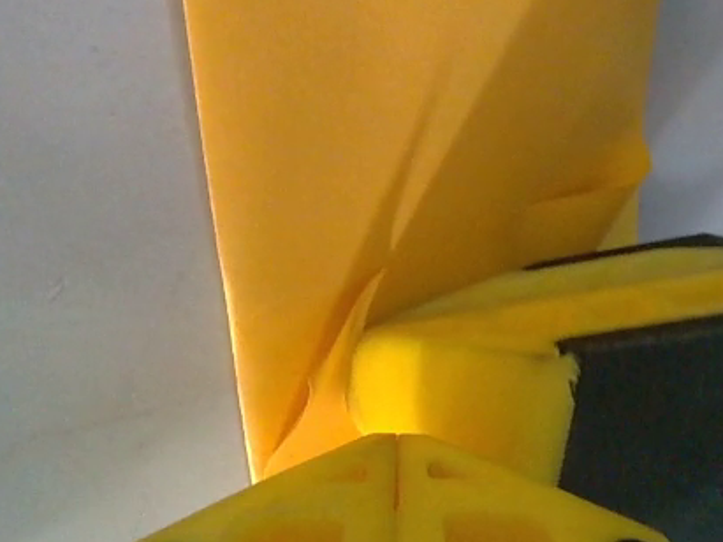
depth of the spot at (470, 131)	0.110 m.
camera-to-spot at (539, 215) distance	0.132 m.
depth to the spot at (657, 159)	0.152 m.
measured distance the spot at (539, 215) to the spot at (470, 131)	0.029 m.
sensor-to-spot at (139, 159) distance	0.078 m.
